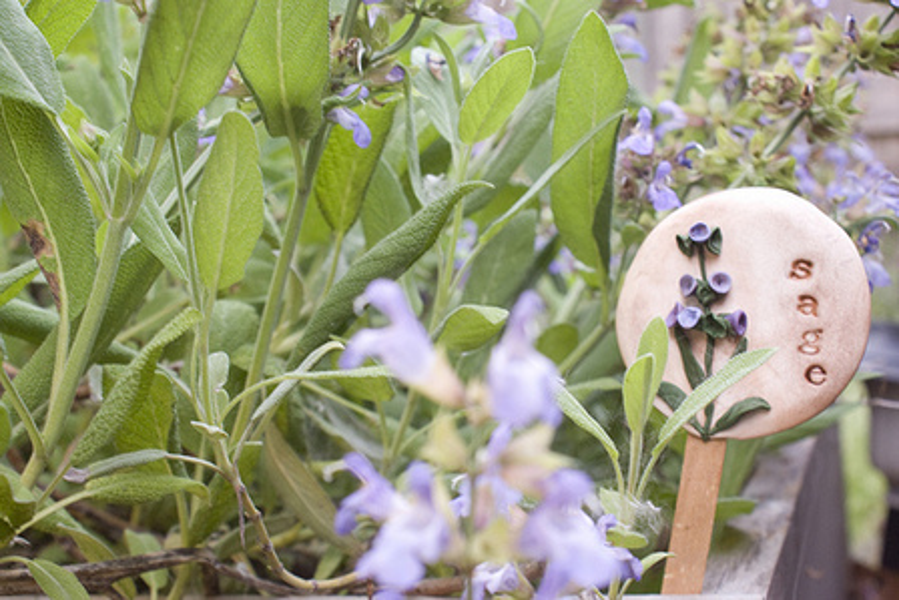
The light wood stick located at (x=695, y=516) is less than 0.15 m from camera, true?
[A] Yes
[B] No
B
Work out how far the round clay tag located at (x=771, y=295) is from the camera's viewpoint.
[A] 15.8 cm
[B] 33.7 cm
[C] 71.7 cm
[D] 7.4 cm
B
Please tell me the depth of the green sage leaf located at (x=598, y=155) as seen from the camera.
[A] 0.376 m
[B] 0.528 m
A
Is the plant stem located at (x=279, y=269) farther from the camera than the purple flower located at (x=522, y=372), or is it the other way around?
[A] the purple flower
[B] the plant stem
B
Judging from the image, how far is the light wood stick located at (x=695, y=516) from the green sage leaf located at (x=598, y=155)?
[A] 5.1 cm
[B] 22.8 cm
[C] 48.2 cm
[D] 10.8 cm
D
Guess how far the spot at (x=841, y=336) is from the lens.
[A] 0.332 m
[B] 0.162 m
A
